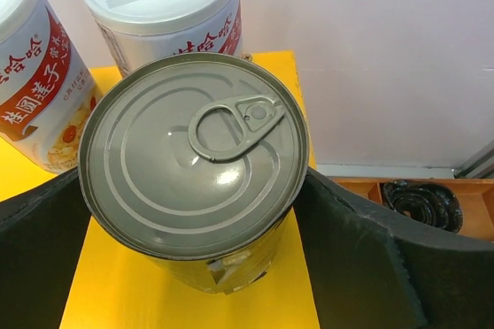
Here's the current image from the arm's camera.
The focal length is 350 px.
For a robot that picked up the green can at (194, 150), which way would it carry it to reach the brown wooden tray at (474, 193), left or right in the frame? right
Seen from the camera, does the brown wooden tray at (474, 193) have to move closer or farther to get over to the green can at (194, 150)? closer
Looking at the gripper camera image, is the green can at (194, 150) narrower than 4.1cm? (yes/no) no
